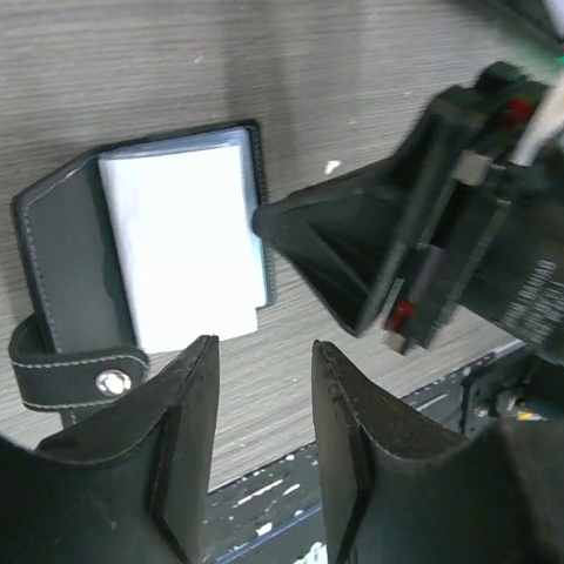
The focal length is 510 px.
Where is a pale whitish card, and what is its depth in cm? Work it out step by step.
Position in the image: (173, 193)
Edges: (119, 256), (249, 238)
Span in pixels = √((249 - 119)² + (256 - 238)²) = 131 px
Actual span ≈ 6.1 cm
Distance = focal length × actual span / span in pixels = 510 × 6.1 / 131 = 23.7 cm
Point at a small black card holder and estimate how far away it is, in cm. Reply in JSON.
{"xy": [72, 340], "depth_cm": 23.6}
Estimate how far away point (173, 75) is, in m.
0.226
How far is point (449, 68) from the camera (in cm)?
31.5
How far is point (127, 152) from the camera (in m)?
0.218
